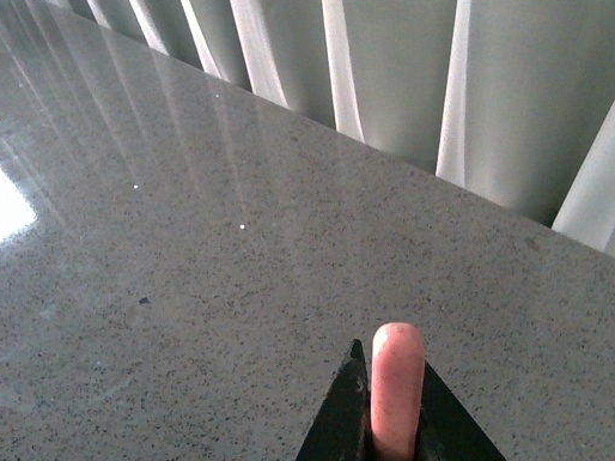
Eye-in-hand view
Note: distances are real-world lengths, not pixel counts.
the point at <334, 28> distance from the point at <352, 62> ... 1.4 inches
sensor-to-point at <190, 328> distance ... 15.0 inches
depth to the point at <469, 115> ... 15.4 inches
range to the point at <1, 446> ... 13.2 inches
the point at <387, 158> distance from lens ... 19.7 inches
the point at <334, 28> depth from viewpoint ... 17.4 inches
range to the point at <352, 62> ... 18.0 inches
